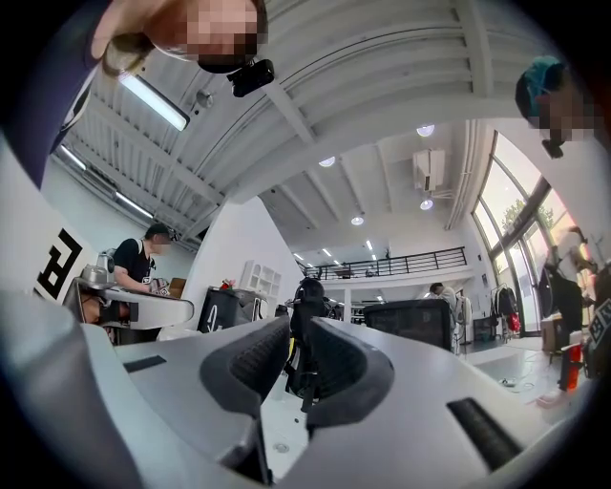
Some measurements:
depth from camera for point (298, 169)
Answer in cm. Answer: Its depth is about 147.3 cm.
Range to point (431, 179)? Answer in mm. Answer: 3181 mm, roughly.
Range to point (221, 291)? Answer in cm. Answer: 142.3 cm.
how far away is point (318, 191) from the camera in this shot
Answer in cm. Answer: About 567.9 cm from the camera.
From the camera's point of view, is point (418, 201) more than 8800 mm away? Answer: No.
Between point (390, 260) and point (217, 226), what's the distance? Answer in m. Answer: Close to 5.916 m.
